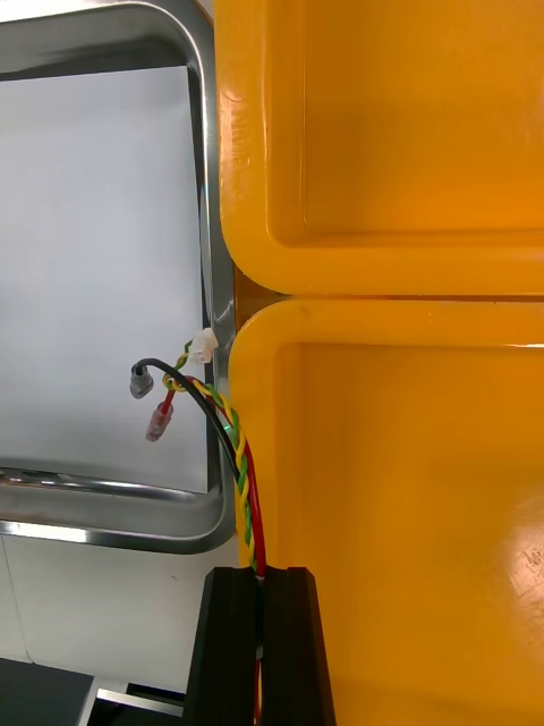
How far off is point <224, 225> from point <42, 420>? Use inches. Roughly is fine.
7in
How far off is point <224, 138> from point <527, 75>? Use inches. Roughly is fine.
5in
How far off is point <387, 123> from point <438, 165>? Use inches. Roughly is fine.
1in
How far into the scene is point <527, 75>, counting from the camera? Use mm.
173mm
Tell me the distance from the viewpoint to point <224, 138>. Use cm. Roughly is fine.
14cm
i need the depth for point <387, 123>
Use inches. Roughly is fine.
7in
